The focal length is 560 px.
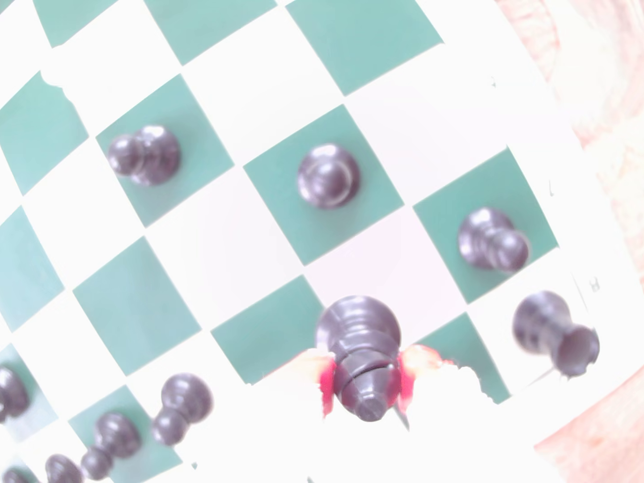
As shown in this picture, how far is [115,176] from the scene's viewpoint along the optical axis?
0.540ft

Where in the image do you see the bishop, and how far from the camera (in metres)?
(361,353), 0.112 metres

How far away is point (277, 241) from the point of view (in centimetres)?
16.6

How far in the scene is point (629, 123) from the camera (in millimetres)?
159

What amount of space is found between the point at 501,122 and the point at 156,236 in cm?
11.3

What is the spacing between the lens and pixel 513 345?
0.17m

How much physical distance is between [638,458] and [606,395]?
4.1 centimetres

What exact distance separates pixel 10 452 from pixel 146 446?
0.240 ft

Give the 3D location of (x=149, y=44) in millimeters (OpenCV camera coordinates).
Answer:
(-56, -64, 159)

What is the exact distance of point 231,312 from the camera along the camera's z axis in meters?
0.17

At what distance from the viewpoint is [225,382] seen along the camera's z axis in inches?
6.78

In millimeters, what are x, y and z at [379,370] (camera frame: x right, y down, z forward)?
(12, 26, 109)

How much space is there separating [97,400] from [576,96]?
195 millimetres

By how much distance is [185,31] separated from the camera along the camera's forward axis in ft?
0.52

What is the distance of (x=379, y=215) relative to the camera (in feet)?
0.54
